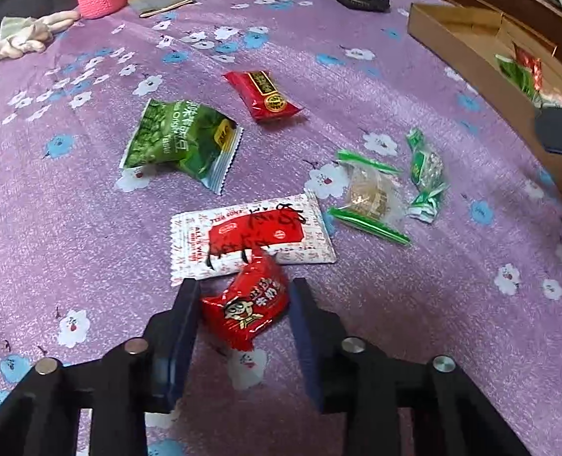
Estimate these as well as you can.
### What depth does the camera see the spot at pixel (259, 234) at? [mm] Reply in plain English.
The spot at pixel (259, 234) is at a depth of 137 mm.

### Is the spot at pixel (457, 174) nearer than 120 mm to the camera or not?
No

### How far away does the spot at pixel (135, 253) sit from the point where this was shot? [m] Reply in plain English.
Along the camera's viewing axis, the spot at pixel (135, 253) is 0.141 m out.

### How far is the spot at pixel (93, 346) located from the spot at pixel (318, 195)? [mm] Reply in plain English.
The straight-line distance between the spot at pixel (93, 346) and the spot at pixel (318, 195) is 137 mm.

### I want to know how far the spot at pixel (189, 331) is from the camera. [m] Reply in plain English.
In this image, the depth of the spot at pixel (189, 331) is roughly 0.092 m.

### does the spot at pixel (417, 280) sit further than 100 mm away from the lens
Yes

